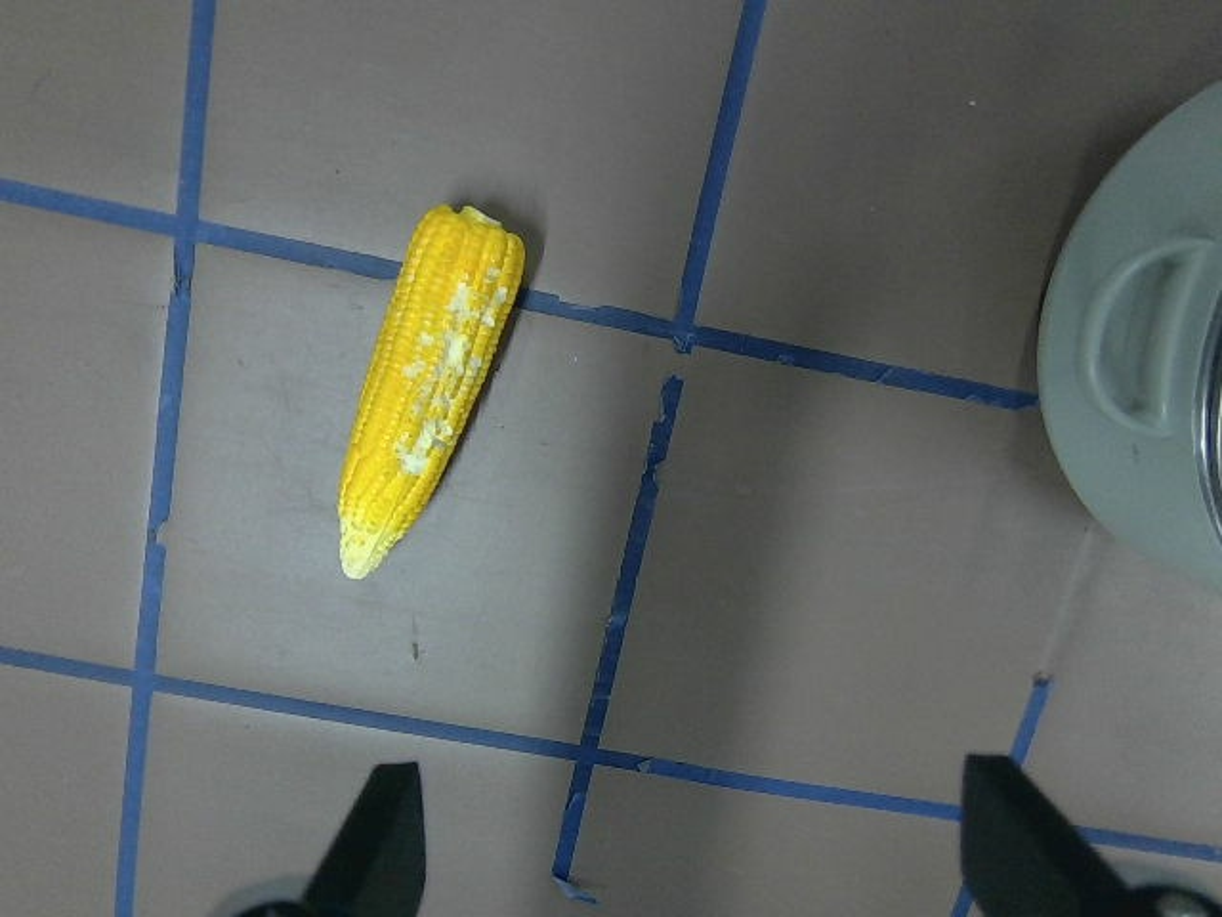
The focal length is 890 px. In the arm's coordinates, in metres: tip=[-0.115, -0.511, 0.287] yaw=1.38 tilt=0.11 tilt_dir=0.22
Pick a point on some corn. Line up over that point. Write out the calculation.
Corn: pixel (461, 276)
Spot straight below the gripper: (618, 454)
Gap right in the image ≈ -0.067 m
Gap up in the image ≈ 0.090 m
Image right, in the arm's axes = (cos(yaw), sin(yaw)) = (cos(1.38), sin(1.38)) = (0.190, 0.982)
Image up, in the arm's axes = (-sin(yaw), cos(yaw)) = (-0.982, 0.190)
Move = gap right × image right + gap up × image up = -0.067 × (0.190, 0.982) + 0.090 × (-0.982, 0.190) = (-0.101, -0.049) m
Goal = tip + move = (-0.115, -0.511) + (-0.101, -0.049) = (-0.216, -0.560) m
Distance to move = √((-0.101)² + (-0.049)²) = 0.112 m
Lined up before the move (within 0.02 m)? 0.112 ≥ 0.02, so no
